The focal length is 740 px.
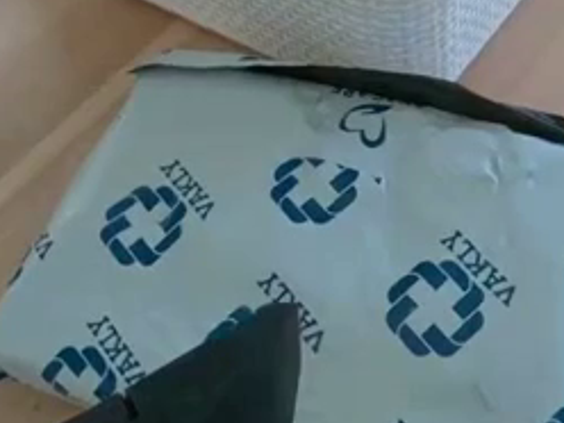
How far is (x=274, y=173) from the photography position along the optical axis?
0.689 feet

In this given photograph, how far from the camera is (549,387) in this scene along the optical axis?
0.546 feet

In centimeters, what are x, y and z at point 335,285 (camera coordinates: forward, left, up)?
(18.9, -1.4, -1.9)

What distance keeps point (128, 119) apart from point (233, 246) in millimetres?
59

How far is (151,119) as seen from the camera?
232 millimetres

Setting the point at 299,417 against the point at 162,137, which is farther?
the point at 162,137

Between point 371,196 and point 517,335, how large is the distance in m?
0.054

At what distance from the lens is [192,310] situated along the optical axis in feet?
0.651

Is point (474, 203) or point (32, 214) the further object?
point (32, 214)

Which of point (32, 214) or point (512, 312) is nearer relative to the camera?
point (512, 312)

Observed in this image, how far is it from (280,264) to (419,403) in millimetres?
51

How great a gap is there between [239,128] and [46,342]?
0.079 meters

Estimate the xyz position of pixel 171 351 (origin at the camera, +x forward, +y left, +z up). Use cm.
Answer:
(19.6, 2.8, -3.6)

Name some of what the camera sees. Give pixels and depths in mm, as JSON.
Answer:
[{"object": "flat grey packet", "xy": [342, 317], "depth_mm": 185}]

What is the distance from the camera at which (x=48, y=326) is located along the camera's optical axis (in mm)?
211

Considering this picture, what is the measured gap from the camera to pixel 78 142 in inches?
11.67

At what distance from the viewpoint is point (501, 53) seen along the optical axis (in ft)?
0.915

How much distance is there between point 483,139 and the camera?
200mm
